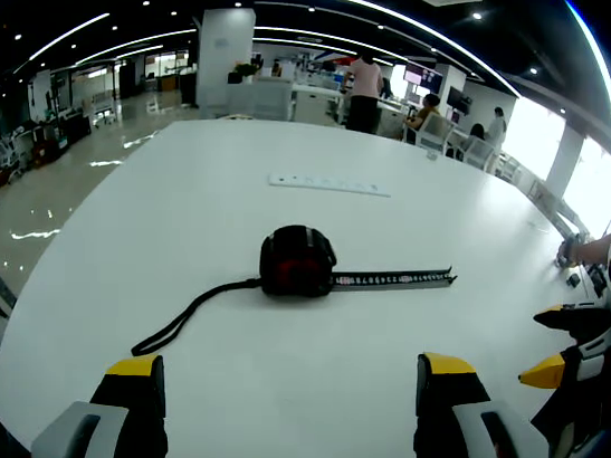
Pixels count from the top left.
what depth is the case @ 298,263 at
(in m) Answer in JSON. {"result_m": 0.253}
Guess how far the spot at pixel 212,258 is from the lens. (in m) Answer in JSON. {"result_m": 0.316}
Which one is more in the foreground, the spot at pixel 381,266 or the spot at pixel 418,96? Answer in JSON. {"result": "spot at pixel 381,266"}
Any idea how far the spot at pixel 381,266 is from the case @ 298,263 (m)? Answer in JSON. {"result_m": 0.167}
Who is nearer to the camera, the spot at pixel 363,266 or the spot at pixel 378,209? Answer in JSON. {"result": "spot at pixel 363,266"}
